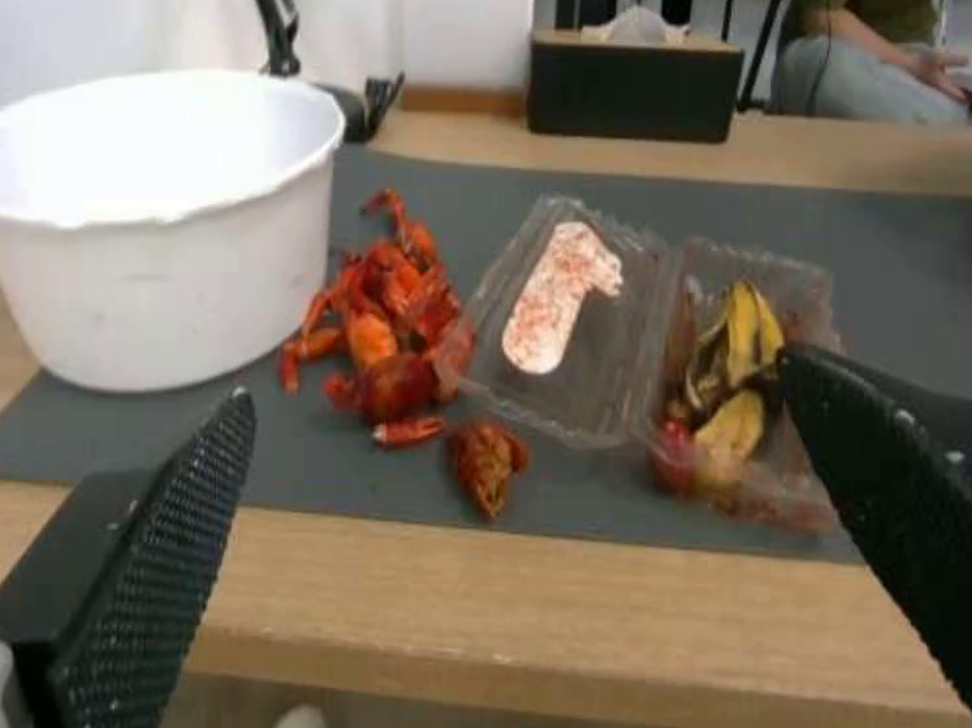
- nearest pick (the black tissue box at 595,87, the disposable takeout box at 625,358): the disposable takeout box
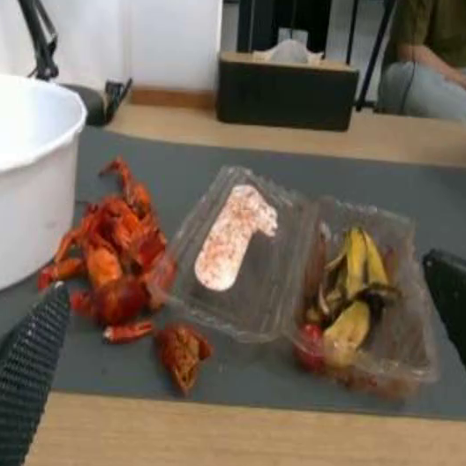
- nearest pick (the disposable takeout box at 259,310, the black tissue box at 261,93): the disposable takeout box
